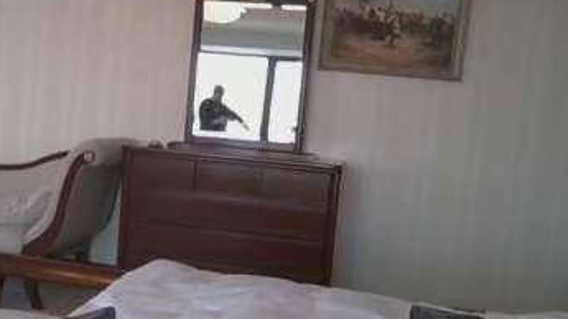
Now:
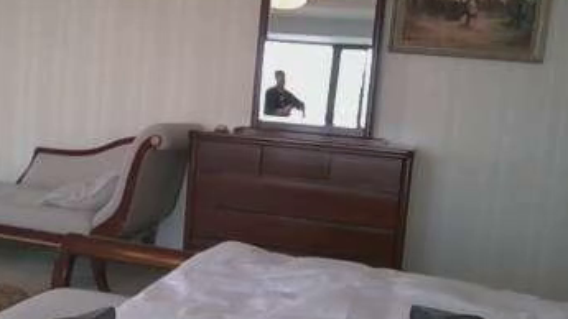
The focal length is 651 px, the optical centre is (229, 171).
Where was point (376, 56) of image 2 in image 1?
[305, 74]
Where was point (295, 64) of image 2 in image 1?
[229, 79]
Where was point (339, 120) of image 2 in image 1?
[272, 135]
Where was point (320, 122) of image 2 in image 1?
[253, 137]
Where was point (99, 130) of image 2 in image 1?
[31, 145]
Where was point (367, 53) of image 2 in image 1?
[299, 68]
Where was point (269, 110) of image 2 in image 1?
[203, 126]
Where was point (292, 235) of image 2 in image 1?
[225, 249]
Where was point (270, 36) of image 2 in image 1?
[204, 49]
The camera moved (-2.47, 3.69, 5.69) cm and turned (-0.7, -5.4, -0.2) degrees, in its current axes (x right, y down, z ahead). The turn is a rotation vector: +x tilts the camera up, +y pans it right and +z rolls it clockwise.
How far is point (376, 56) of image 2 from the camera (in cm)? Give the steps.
In image 1: (305, 74)
Lens distortion: small
Without the rotation = (305, 74) rotated by (0.7, 5.4, 0.2) degrees = (369, 65)
Disparity in y = 65 - 56 = 9 px, too small to triangulate
Estimated depth ≈ 363.4 cm
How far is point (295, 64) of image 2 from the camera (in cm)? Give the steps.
In image 1: (229, 79)
Lens distortion: small
Without the rotation = (229, 79) rotated by (0.7, 5.4, 0.2) degrees = (291, 71)
Disparity in y = 71 - 64 = 7 px, too small to triangulate
Estimated depth ≈ 375.8 cm
